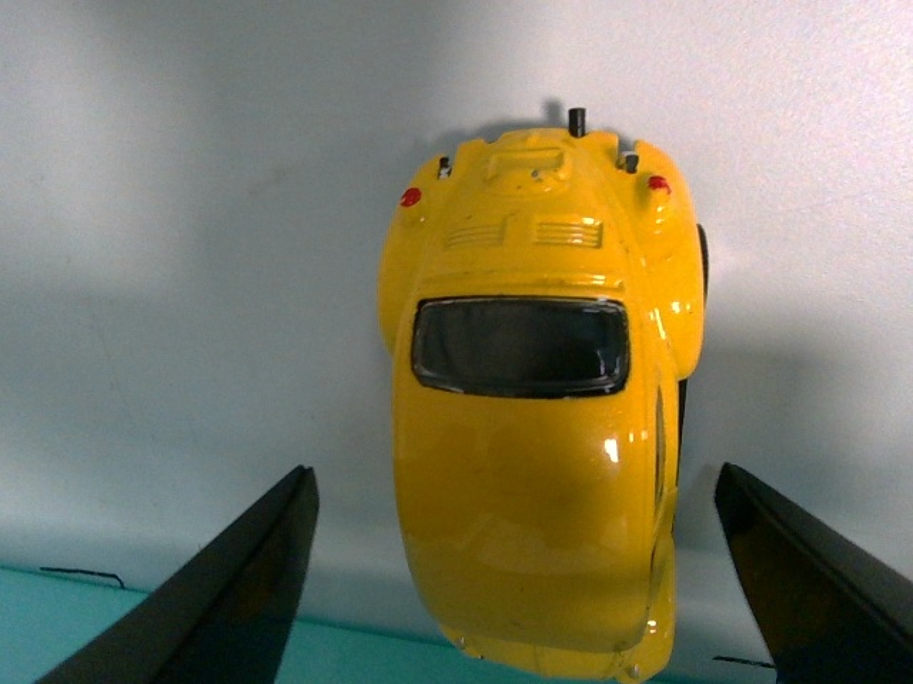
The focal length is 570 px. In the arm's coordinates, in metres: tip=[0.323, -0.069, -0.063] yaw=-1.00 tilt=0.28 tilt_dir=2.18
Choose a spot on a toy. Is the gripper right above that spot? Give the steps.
Toy: pixel (535, 429)
Spot straight below the gripper: (505, 469)
Offset right in the image: about 0.006 m
Offset up in the image: about 0.028 m
Image right, in the arm's axes = (cos(yaw), sin(yaw)) = (cos(-1.00), sin(-1.00)) = (0.540, -0.841)
Image up, in the arm's axes = (-sin(yaw), cos(yaw)) = (0.841, 0.540)
Move = offset right * image right + offset up * image up = 0.006 * (0.540, -0.841) + 0.028 * (0.841, 0.540) = (0.027, 0.010) m
New position = tip + move = (0.323, -0.069) + (0.027, 0.010) = (0.350, -0.059) m
Distance to move = sqrt(0.027^2 + 0.010^2) = 0.029 m
Lined up (within 0.02 m)? 0.029 >= 0.02, so no
